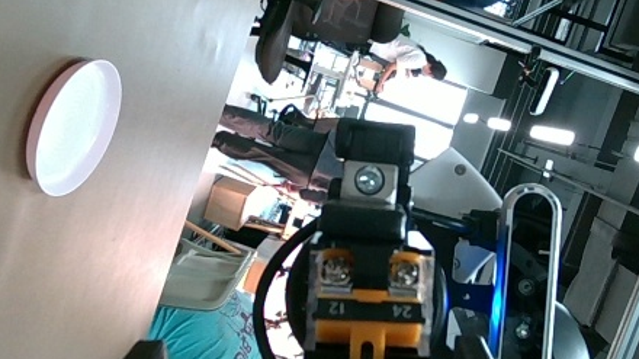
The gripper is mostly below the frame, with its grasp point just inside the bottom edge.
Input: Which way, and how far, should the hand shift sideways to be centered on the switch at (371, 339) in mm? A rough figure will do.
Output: 16 millimeters to the right, approximately.
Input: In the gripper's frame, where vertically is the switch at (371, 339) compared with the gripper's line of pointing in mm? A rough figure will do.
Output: Move 16 millimeters up.
